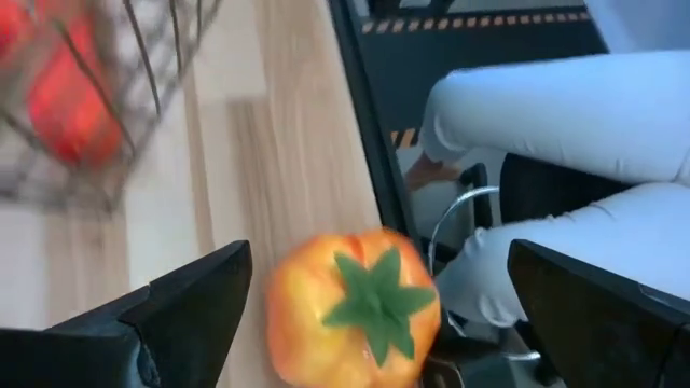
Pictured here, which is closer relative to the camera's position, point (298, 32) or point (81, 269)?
point (81, 269)

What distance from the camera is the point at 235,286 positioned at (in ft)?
0.309

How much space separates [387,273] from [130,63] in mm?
202

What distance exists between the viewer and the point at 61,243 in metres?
0.178

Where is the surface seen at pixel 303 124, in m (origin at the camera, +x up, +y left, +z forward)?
(0.046, 0.028, 0.220)

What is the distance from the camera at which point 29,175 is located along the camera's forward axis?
7.27 inches

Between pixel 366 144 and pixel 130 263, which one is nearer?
pixel 130 263

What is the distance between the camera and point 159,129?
20.5 centimetres

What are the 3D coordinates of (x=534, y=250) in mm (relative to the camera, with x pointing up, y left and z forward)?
(-15, -51, 95)

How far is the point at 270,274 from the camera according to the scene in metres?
0.191

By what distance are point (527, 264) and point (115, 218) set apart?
0.645ft

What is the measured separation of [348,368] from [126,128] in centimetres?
18.0

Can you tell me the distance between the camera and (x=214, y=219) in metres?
0.195

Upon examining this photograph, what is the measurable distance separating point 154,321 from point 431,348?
0.430 ft

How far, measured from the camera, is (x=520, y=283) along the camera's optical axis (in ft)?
0.331

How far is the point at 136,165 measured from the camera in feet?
0.643
